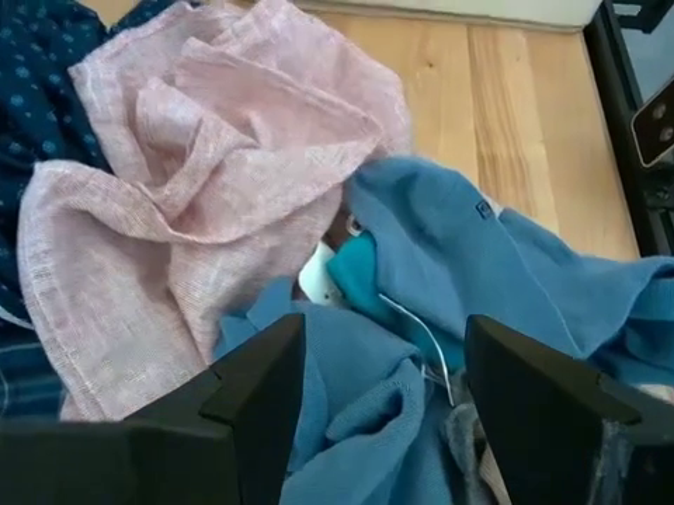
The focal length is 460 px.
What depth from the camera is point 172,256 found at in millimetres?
188

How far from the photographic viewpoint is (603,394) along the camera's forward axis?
65mm

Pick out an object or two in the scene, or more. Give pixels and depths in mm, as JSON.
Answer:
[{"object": "blue-grey garment", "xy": [537, 303], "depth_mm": 182}]

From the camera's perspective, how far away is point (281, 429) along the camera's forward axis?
0.083 metres

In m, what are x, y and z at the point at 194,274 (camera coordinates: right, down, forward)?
(-0.057, 0.009, 0.179)

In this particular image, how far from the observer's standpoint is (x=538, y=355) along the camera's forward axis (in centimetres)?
8.0

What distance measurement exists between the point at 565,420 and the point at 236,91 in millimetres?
228

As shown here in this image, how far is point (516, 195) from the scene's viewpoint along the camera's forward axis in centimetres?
28.6

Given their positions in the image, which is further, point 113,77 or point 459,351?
point 113,77

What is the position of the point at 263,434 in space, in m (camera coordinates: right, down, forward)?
(-0.012, 0.029, 0.072)

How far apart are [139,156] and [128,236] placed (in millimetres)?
54

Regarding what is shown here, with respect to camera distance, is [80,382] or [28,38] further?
[28,38]

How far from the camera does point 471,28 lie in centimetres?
36.0

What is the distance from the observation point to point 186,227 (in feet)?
0.597

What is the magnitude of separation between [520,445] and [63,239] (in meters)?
0.167

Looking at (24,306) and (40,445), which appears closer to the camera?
(40,445)

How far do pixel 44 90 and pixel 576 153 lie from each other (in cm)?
31.1

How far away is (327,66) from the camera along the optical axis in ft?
0.912
